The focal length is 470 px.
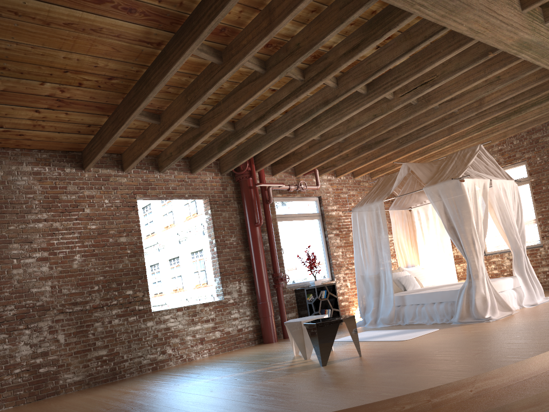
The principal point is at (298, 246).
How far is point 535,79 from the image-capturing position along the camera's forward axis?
7110mm

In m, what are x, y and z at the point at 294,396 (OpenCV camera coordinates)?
(-0.02, 1.31, 4.14)

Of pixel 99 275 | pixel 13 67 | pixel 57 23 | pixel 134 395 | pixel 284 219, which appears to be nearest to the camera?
pixel 57 23

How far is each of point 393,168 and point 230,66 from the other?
6375 mm

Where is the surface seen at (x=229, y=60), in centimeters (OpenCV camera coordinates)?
(-73, -195, 495)

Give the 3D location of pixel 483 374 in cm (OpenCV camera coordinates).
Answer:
(153, 105, 388)

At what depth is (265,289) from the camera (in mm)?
8330

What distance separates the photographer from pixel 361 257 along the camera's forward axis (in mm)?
8407

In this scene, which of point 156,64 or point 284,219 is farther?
point 284,219

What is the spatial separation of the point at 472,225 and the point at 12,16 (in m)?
5.97

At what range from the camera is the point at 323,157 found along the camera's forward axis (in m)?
8.97

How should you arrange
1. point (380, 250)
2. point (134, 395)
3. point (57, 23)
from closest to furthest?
point (57, 23) → point (134, 395) → point (380, 250)

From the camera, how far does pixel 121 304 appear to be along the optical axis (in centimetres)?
700

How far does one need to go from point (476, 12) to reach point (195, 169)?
199 inches

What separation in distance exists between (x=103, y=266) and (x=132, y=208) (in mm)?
1007

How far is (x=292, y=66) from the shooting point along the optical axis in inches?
202

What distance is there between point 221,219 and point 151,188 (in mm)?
1338

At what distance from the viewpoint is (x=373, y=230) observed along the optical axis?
27.0 ft

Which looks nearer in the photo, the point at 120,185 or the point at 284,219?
the point at 120,185

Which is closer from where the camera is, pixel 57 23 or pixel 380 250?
pixel 57 23

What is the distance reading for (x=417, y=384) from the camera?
3.85m

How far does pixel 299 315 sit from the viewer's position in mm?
9078

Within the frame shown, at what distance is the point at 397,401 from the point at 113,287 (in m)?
4.87
